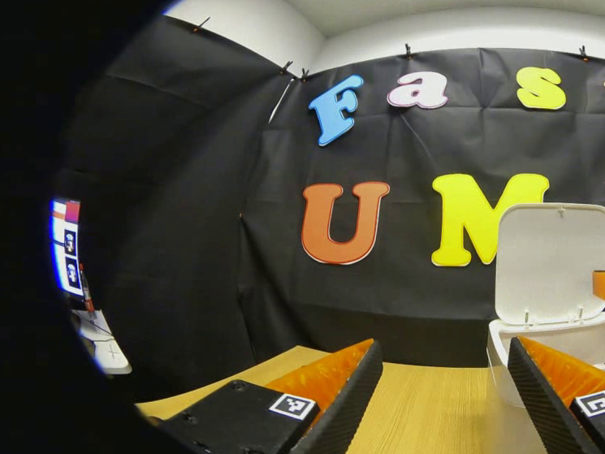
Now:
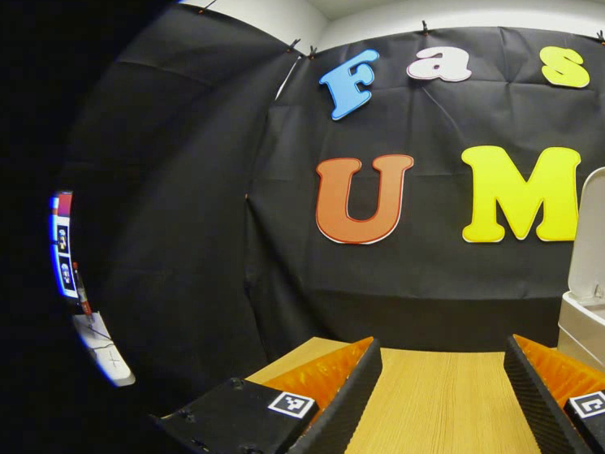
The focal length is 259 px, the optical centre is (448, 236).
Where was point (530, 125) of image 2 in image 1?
[501, 151]
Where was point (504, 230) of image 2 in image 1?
[471, 255]
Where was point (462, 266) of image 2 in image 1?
[431, 288]
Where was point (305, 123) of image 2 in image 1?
[295, 148]
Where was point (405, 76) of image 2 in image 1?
[386, 103]
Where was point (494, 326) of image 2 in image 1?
[459, 344]
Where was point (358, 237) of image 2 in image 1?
[338, 258]
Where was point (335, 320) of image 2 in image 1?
[317, 331]
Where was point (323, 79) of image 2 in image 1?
[312, 105]
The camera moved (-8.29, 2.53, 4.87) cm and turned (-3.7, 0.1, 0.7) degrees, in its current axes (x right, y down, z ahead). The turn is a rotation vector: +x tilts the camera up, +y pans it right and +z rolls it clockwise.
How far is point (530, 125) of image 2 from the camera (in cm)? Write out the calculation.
Same point in image 1: (501, 151)
Lens distortion: too large to triangulate
Depth by eye ≈ 66.6 cm
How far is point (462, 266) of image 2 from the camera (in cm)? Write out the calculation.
Same point in image 1: (431, 288)
Lens distortion: too large to triangulate
Depth by eye ≈ 62.6 cm
